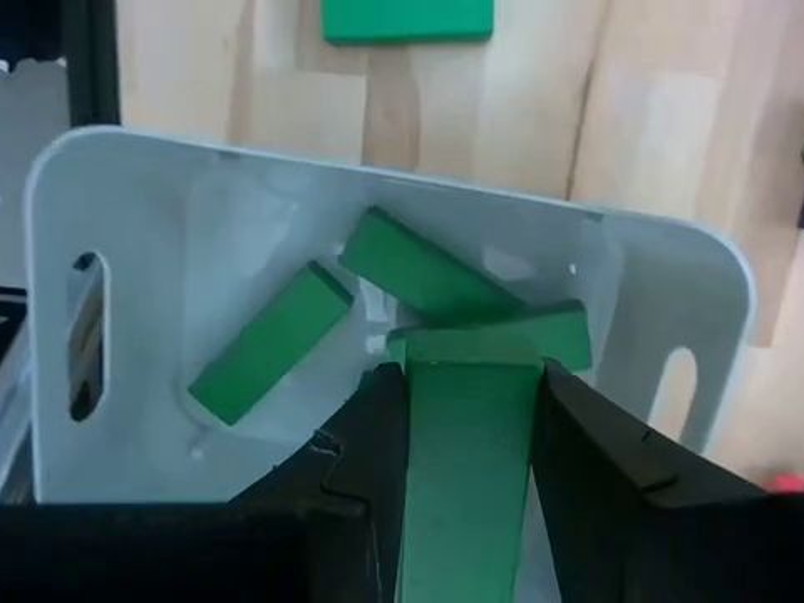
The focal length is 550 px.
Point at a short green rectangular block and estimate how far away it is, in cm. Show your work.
Position in the image: (387, 253)
Endpoints: (353, 233), (486, 317)
Apparent span = √((486 − 353)² + (317 − 233)²) = 157 px
Physical span ≈ 6.0 cm
Distance = focal length × physical span / apparent span = 550 × 6.0 / 157 = 21.0 cm
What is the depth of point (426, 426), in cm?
9.5
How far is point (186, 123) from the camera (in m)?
0.213
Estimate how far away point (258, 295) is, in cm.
22.6
